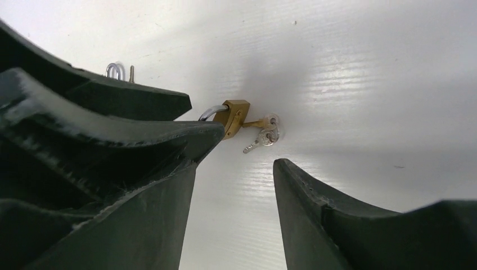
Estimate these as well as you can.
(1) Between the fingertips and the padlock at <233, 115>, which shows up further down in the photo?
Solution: The fingertips.
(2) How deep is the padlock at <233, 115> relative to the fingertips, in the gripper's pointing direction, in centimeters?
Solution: Approximately 5.7 centimeters.
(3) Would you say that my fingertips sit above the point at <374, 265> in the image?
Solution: Yes.
